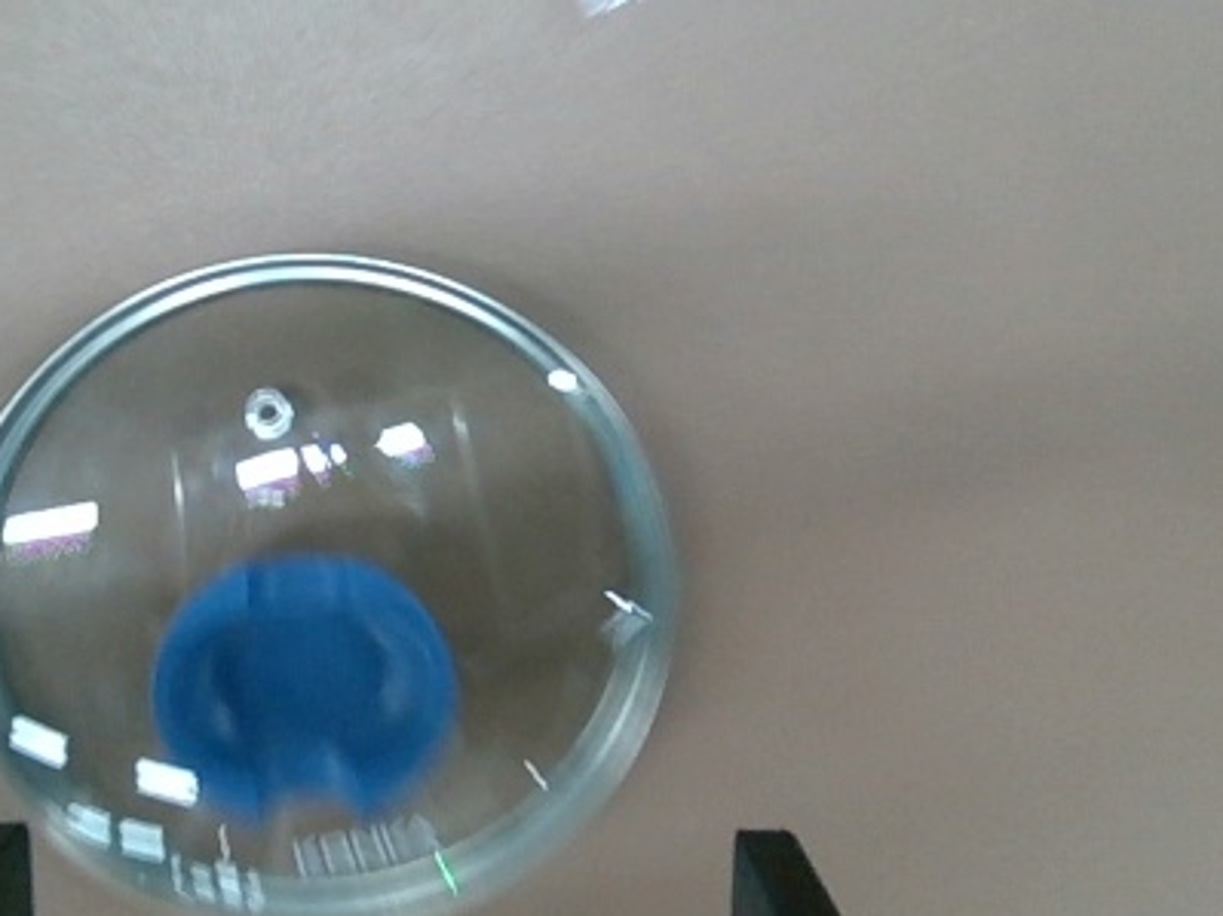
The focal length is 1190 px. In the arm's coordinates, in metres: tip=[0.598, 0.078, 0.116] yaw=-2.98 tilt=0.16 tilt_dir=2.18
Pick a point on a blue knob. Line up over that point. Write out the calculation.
Blue knob: pixel (301, 681)
Where the gripper would land: (385, 635)
Offset right in the picture ~ -0.017 m
Offset up in the picture ~ -0.008 m
Picture right, in the arm's axes = (cos(yaw), sin(yaw)) = (cos(-2.98), sin(-2.98)) = (-0.987, -0.161)
Picture up, in the arm's axes = (-sin(yaw), cos(yaw)) = (0.161, -0.987)
Move = offset right * picture right + offset up * picture up = -0.017 * (-0.987, -0.161) + (-0.008) * (0.161, -0.987) = (0.015, 0.011) m
Target = tip + move = (0.598, 0.078) + (0.015, 0.011) = (0.613, 0.089) m
Distance to move = sqrt(0.015**2 + 0.011**2) = 0.019 m
Lined up before moving (within 0.02 m)? 0.019 < 0.02, so yes
